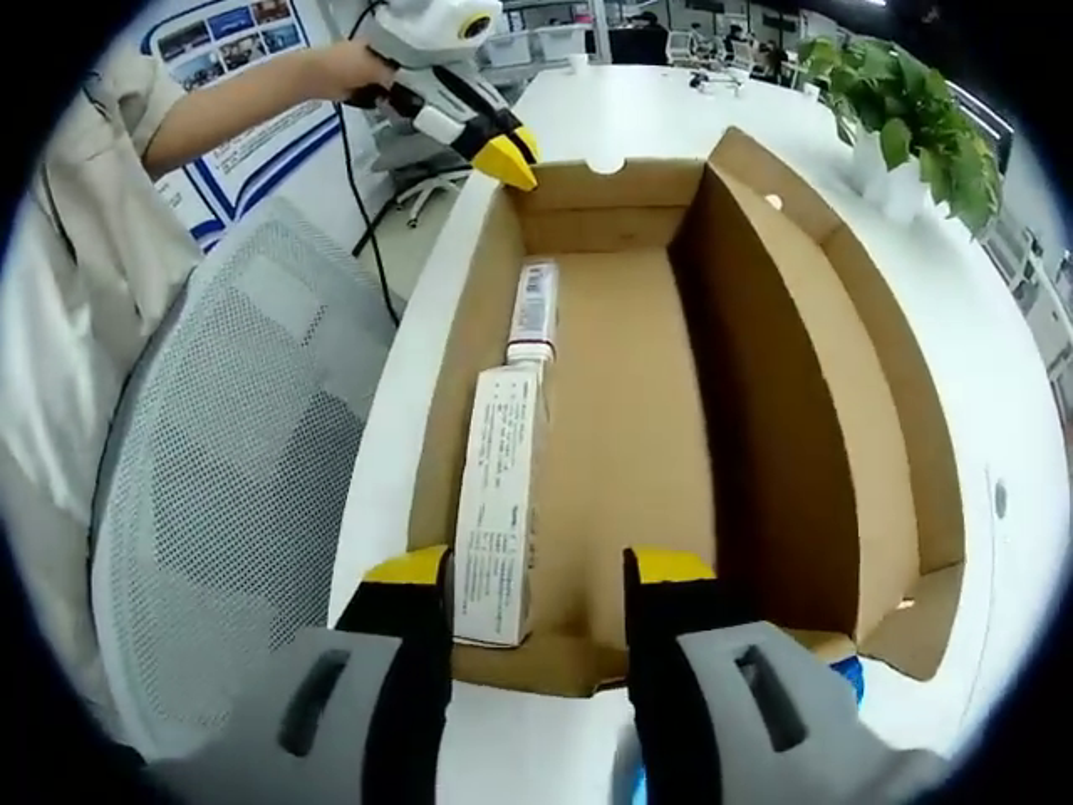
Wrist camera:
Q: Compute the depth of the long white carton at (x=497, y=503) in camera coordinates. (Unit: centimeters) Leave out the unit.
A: 12.9
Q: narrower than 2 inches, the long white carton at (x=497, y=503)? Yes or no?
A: yes
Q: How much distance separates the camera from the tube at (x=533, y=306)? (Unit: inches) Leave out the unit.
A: 8.8
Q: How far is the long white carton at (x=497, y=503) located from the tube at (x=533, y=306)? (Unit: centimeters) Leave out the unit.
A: 13.7
